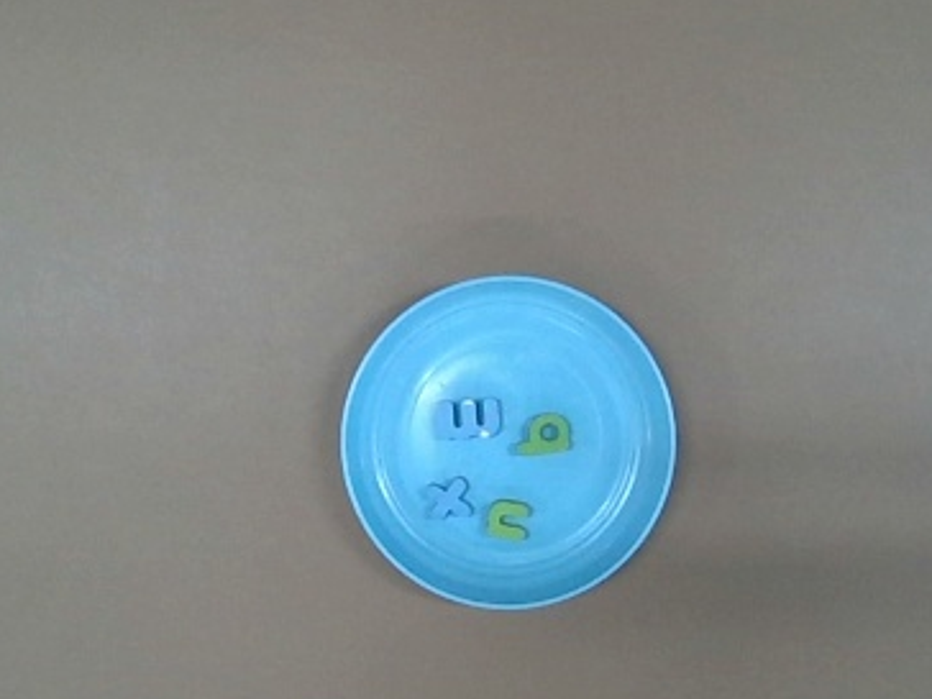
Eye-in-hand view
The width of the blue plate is 7.8 inches.
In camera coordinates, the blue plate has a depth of 24.1 inches.
